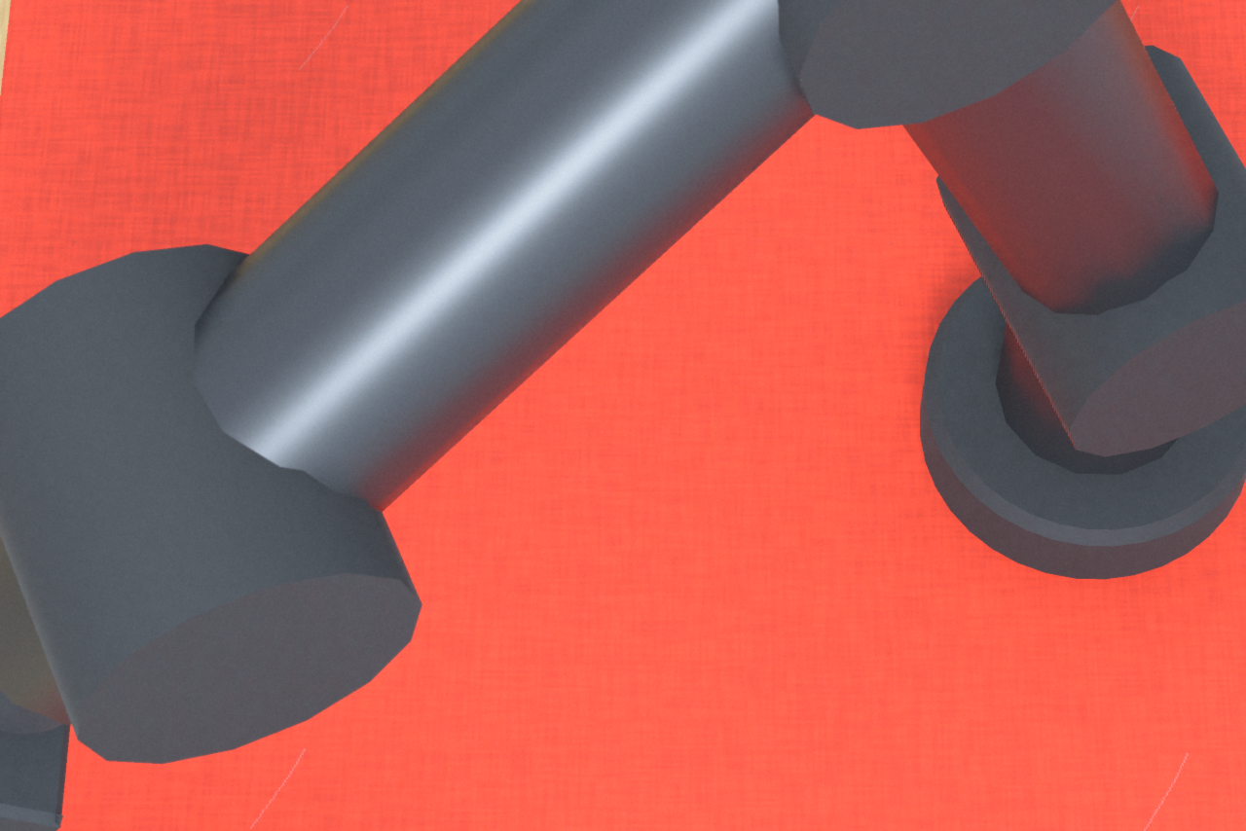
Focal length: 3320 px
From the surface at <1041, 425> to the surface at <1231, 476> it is 6.8 cm.
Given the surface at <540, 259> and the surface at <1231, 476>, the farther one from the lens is the surface at <1231, 476>.
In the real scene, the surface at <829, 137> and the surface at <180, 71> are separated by 23.2 cm, point to point.
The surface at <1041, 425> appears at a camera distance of 105.4 cm.
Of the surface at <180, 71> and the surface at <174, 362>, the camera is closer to the surface at <174, 362>.
